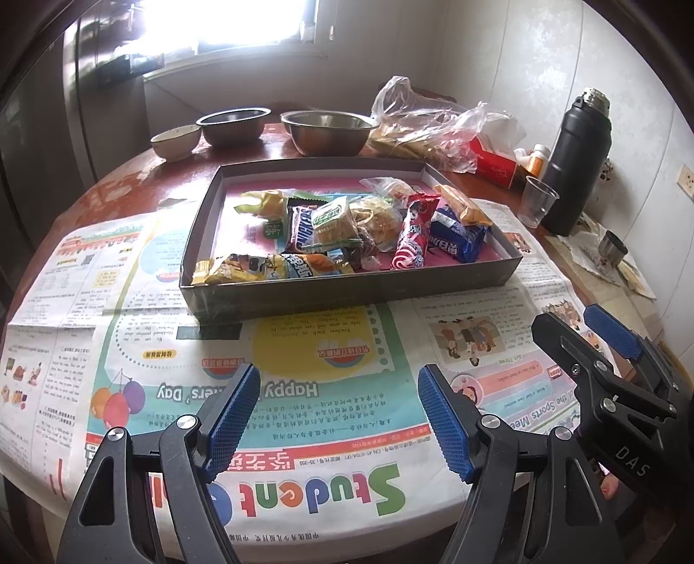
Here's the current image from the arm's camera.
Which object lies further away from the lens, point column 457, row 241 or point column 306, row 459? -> point column 457, row 241
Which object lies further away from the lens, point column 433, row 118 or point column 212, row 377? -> point column 433, row 118
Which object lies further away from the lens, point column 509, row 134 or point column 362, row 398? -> point column 509, row 134
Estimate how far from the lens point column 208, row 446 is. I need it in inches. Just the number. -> 2.5
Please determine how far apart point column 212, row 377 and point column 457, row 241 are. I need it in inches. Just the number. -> 9.6
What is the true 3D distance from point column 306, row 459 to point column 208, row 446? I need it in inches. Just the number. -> 3.4
